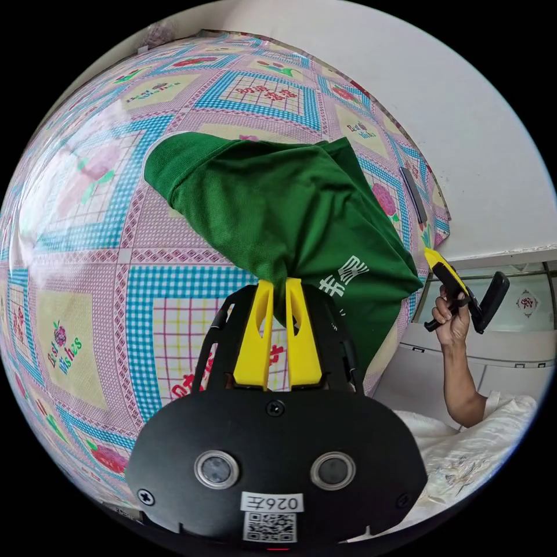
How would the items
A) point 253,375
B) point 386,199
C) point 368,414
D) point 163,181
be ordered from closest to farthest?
point 368,414 < point 253,375 < point 163,181 < point 386,199

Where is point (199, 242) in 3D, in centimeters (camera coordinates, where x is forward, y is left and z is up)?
(17.3, 9.3, 4.7)

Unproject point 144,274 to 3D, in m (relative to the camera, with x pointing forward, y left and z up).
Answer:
(0.148, 0.154, 0.010)

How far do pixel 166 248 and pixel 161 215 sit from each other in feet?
0.144

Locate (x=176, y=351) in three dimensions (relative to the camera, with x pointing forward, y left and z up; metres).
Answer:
(0.159, 0.122, -0.080)

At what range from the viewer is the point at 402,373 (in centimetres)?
129.7

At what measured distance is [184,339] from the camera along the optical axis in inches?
6.40

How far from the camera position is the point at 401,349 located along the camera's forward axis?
142.8 centimetres

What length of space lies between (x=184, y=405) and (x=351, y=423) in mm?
60

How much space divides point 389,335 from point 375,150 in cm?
48.8

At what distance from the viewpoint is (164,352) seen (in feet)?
0.508

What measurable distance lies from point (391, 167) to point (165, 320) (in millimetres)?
632

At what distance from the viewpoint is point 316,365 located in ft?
0.222

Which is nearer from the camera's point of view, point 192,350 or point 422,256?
point 192,350

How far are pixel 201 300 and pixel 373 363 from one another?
0.346m

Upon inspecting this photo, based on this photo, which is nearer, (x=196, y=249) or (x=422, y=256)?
(x=196, y=249)

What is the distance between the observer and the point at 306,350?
74 millimetres

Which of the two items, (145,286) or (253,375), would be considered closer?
(253,375)

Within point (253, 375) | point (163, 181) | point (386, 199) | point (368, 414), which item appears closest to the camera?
point (368, 414)

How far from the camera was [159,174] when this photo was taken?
5.28 inches

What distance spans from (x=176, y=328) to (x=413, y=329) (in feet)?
7.253

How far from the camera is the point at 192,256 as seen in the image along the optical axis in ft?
0.556

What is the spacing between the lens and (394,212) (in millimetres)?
319
